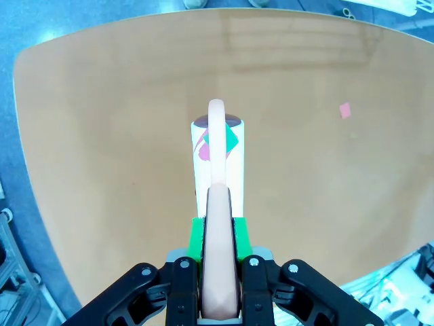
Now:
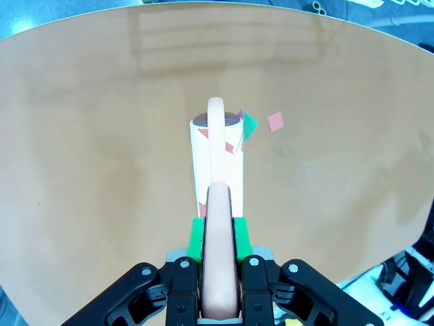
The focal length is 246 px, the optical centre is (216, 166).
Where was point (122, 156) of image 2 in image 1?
hidden
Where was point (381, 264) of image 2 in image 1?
[418, 253]
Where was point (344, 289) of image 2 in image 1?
[386, 277]
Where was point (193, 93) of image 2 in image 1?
[276, 86]
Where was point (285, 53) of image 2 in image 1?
[343, 56]
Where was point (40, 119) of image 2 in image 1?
[137, 105]
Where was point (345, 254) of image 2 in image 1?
[392, 235]
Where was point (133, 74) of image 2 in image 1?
[227, 68]
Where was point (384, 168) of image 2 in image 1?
[421, 154]
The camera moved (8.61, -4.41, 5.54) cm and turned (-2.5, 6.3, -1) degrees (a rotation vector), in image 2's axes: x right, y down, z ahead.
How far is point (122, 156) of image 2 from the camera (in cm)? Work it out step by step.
Same point in image 1: hidden, so can't triangulate
Depth by eye: about 31.5 cm
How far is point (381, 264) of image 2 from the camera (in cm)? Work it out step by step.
Same point in image 1: (418, 253)
Lens distortion: too large to triangulate
Depth by eye: about 72.0 cm
